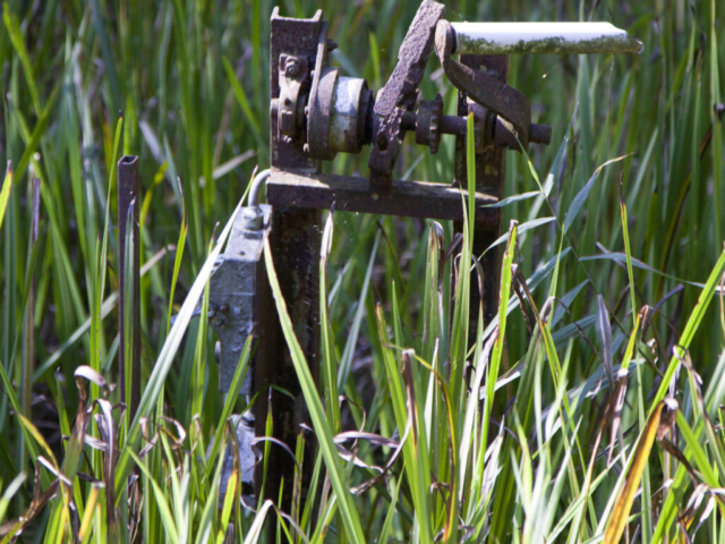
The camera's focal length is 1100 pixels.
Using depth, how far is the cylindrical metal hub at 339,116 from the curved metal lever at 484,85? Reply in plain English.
Between the cylindrical metal hub at 339,116 and the curved metal lever at 484,85, the distance is 0.21 m.
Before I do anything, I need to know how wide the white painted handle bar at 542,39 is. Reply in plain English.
Side to side, the width of the white painted handle bar at 542,39 is about 0.04 m.
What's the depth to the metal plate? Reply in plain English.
The distance between the lens and the metal plate is 1.66 m.
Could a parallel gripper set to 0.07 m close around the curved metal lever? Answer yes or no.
Yes.
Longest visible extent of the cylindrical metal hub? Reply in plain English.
The maximum extent of the cylindrical metal hub is roughly 0.12 m.
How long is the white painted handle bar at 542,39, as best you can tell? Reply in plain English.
The estimate for the length of the white painted handle bar at 542,39 is 0.26 m.
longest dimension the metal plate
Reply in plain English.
The maximum extent of the metal plate is roughly 0.35 m.
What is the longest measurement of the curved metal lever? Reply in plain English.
The length of the curved metal lever is about 0.18 m.
